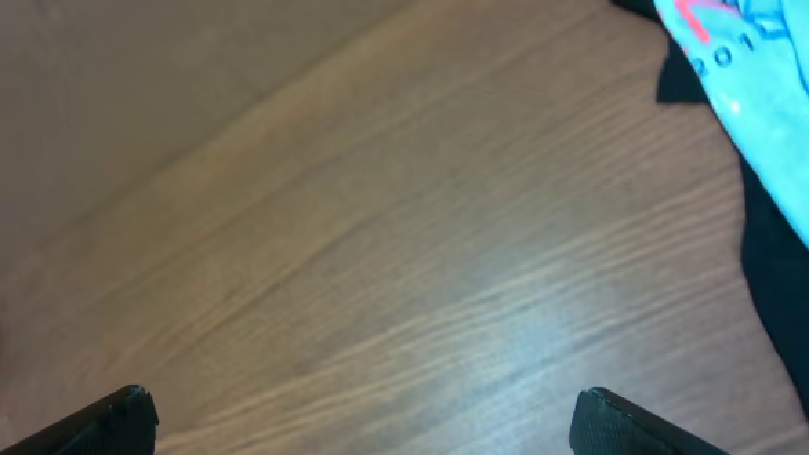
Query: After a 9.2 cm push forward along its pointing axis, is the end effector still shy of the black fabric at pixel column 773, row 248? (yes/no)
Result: Yes
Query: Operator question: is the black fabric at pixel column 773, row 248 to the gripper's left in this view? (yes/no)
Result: No
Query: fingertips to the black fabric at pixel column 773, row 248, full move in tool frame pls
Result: 27.0 cm to the right / 5.2 cm down / 19.7 cm forward
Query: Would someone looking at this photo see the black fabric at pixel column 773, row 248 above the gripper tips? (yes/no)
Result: Yes
